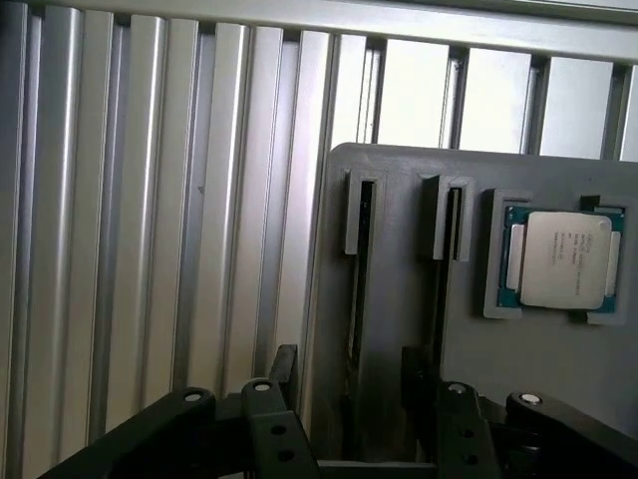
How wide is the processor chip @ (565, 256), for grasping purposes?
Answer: 3.7 cm
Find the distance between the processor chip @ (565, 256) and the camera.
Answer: 17.0 cm
